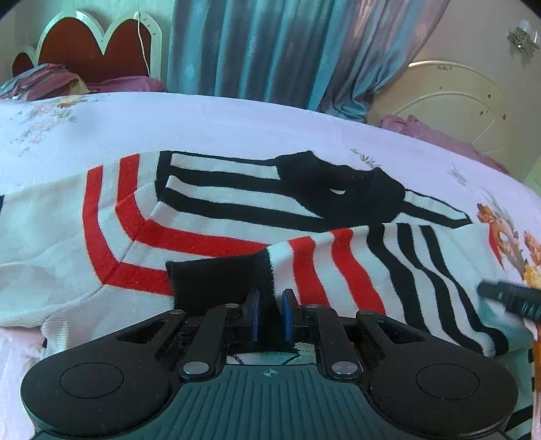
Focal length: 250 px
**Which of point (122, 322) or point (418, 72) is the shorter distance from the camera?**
Point (122, 322)

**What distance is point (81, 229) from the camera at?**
~164 millimetres

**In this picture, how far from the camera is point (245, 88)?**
~1264 millimetres

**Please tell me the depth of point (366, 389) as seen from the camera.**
~52 millimetres

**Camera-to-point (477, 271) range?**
~210 millimetres

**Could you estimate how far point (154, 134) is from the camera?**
~271 millimetres

